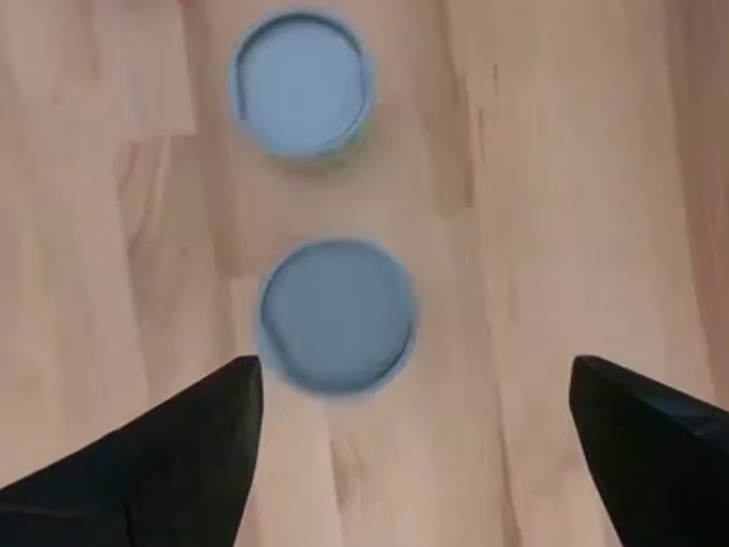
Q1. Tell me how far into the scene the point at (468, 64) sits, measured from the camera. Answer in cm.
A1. roughly 31.0 centimeters

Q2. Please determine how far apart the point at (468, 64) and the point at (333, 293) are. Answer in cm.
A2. roughly 15.6 centimeters

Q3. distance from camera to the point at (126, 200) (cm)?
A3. roughly 31.1 centimeters

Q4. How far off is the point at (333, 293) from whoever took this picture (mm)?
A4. roughly 233 millimeters

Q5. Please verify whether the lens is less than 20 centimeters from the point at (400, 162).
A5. no

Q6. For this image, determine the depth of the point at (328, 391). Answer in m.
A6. roughly 0.229 meters

